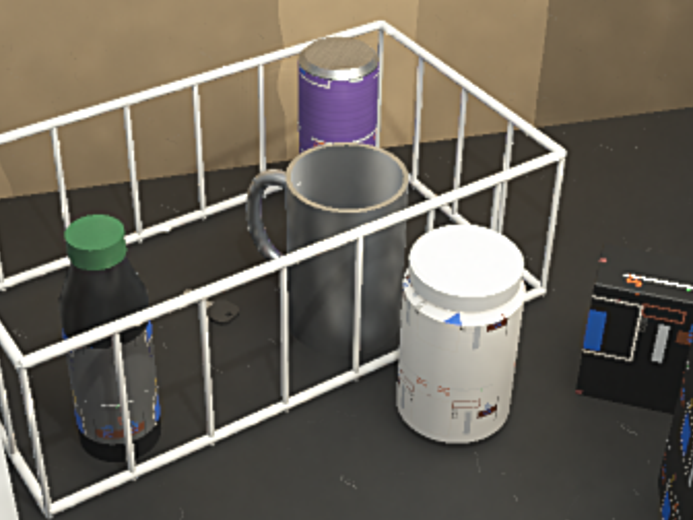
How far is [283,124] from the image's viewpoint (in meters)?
1.111

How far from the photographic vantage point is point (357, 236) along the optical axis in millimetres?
712

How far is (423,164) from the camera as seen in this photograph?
3.181ft

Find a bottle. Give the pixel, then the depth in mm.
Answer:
[93, 368], 683 mm

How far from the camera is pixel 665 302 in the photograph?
0.716 m

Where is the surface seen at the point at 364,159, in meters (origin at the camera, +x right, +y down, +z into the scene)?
(0.011, -0.062, 0.791)

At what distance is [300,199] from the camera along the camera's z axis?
741 mm

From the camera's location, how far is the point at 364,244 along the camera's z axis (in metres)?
0.748

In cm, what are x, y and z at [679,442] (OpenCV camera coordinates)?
(17.5, 9.6, 67.0)

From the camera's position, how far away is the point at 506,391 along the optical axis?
0.730 m

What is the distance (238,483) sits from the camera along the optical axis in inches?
28.24

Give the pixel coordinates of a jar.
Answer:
(458, 333)
